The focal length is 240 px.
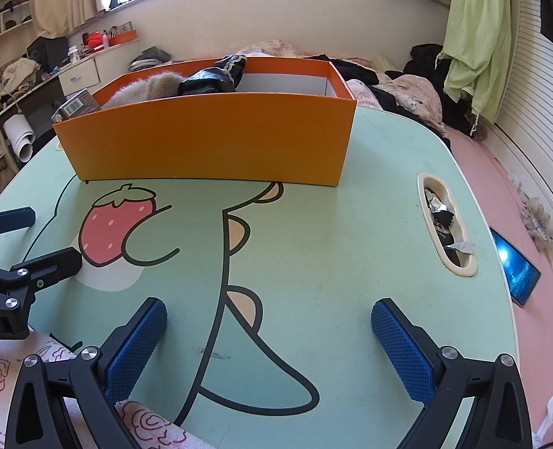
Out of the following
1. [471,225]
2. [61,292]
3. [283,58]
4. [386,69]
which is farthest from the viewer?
[386,69]

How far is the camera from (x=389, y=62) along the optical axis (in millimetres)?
969

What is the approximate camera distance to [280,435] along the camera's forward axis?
0.252ft

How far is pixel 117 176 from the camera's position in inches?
7.05

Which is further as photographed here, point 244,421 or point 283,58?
point 283,58

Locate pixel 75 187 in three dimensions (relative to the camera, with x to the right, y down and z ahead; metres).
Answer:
(-0.196, -0.039, 0.179)

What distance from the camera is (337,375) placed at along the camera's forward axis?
0.313ft

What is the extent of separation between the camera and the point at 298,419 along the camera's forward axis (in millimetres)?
82

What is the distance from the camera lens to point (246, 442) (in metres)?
0.074

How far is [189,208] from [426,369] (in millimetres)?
159

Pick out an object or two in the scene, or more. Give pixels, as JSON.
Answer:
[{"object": "phone", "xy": [515, 269]}]

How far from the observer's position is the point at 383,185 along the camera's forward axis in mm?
184

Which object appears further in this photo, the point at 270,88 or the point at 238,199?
the point at 270,88

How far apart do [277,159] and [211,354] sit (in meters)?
0.123

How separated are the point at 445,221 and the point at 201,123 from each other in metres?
0.192

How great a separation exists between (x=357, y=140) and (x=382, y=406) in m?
0.223

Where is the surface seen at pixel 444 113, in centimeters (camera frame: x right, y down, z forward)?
(68.0, -45.6, 74.7)

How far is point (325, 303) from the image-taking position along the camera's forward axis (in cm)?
12.0
